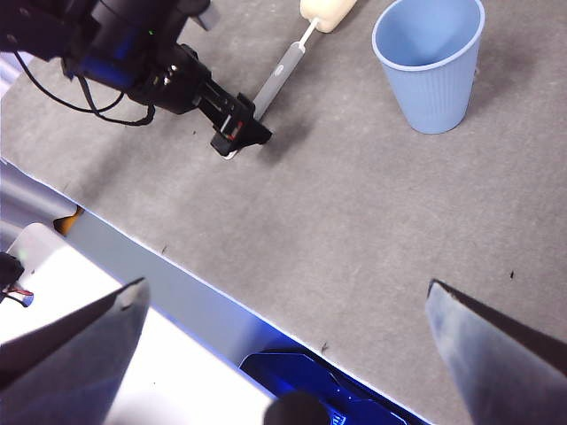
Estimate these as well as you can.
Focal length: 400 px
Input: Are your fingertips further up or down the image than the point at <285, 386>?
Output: up
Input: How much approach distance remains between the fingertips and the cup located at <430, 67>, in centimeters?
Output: 19.0
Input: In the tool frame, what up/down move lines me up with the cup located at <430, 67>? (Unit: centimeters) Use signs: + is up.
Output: +6.4
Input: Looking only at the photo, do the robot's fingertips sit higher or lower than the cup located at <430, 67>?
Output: lower
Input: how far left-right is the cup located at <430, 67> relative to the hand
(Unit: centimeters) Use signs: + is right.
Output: +10.1
